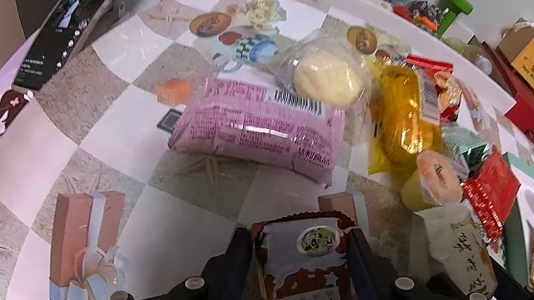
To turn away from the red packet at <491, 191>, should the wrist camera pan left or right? Left.
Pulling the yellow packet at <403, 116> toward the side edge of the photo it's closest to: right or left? Right.
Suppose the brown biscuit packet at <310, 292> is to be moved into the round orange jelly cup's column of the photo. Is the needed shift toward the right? Yes.
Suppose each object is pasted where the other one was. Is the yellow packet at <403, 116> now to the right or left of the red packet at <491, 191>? Right.
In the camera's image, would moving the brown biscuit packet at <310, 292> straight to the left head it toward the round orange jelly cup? No.
